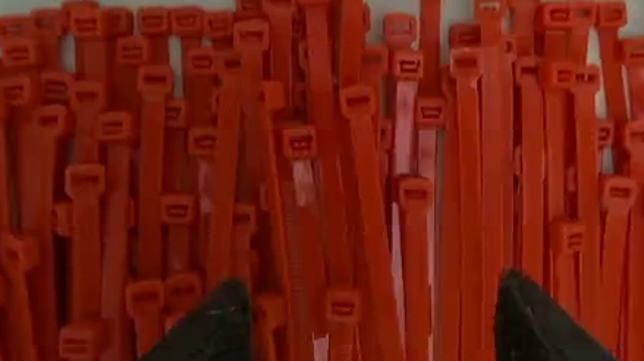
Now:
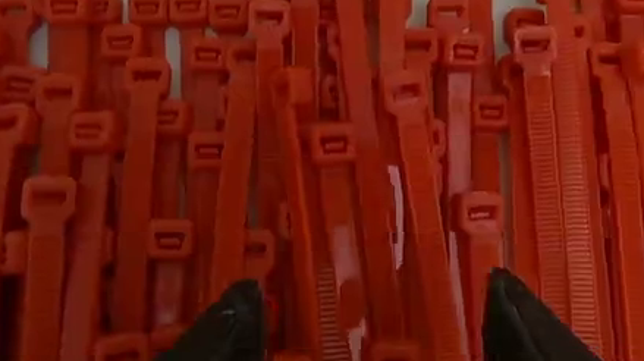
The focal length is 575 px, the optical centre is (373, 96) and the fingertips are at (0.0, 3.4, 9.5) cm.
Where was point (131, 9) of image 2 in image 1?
[140, 23]
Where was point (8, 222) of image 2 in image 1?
[56, 195]
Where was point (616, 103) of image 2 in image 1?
[532, 107]
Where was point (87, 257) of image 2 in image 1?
[117, 222]
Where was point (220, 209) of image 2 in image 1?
[215, 188]
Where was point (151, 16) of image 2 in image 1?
[157, 29]
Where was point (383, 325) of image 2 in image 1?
[335, 276]
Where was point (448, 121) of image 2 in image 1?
[395, 119]
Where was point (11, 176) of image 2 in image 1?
[55, 162]
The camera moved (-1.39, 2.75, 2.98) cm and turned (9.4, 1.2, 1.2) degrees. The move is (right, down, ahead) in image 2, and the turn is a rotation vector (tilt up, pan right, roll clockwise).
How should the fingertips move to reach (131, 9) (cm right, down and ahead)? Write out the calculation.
In image 1: (140, 23)
Lens distortion: small
Without the rotation = (140, 23) rotated by (-9.4, -1.2, -1.2) degrees = (127, 123)
Shift in y = 123 − 9 = 114 px
Pixels from centre = 123 − 96 = 27 px
Depth = (focal length × move down − pixels from centre × move ahead) / shift = (575 × 2.75 − 27 × 2.98) / 114 = (1581.25 − 80.46) / 114 = 1500.79 / 114 = 13.2 cm
Right of the camera = (x − centre x) × depth / focal length = (131 − 373) × 13.2 / 575 = -5.6 cm
Down from the camera = (y − centre y) × depth / focal length = (9 − 96) × 13.2 / 575 = -2.0 cm
Offset = (right, down, depth) − fingertips = (-5.6, -2.0, 13.2) − (0.0, 3.4, 9.5) = (-5.6, -5.4, 3.7) cm
Would the fingertips close on that exact spot? no
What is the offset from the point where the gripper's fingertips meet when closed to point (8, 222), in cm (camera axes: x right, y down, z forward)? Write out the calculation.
In image 1: (56, 195)
Lens distortion: small
Without the rotation = (56, 195) rotated by (-9.4, -1.2, -1.2) degrees = (29, 305)
Shift in y = 305 − 222 = 83 px
Pixels from centre = 305 − 96 = 209 px
Depth = (focal length × move down − pixels from centre × move ahead) / shift = (575 × 2.75 − 209 × 2.98) / 83 = (1581.25 − 622.82) / 83 = 958.43 / 83 = 11.5 cm
Right of the camera = (x − centre x) × depth / focal length = (8 − 373) × 11.5 / 575 = -7.3 cm
Down from the camera = (y − centre y) × depth / focal length = (222 − 96) × 11.5 / 575 = 2.5 cm
Offset = (right, down, depth) − fingertips = (-7.3, 2.5, 11.5) − (0.0, 3.4, 9.5) = (-7.3, -0.9, 2.0) cm
Would the fingertips close on that exact spot? no
